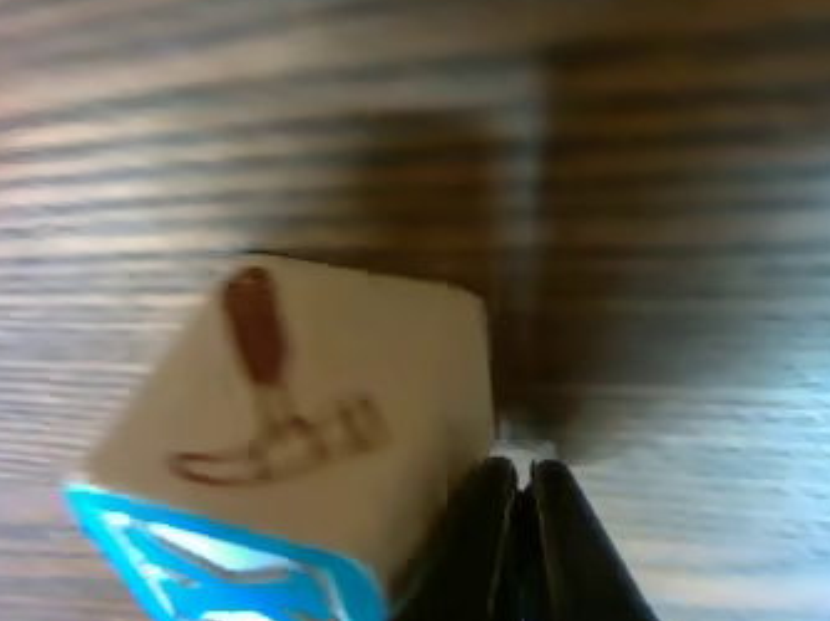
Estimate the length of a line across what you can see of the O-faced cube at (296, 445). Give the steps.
True span ≈ 3.2 cm
Edge pixels: (167, 353), (424, 537)
Span in the image = √((424 − 167)² + (537 − 353)²) = 316 px
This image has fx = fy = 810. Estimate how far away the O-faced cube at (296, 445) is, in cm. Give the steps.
Depth = focal length × true span ÷ span in the image = 810 × 3.2 ÷ 316 = 8.2 cm
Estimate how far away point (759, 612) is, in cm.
11.2
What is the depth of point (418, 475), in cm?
7.6
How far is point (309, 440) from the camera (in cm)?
7.6
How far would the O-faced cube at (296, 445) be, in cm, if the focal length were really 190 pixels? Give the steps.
Depth = focal length × true span ÷ span in the image = 190 × 3.2 ÷ 316 = 1.9 cm
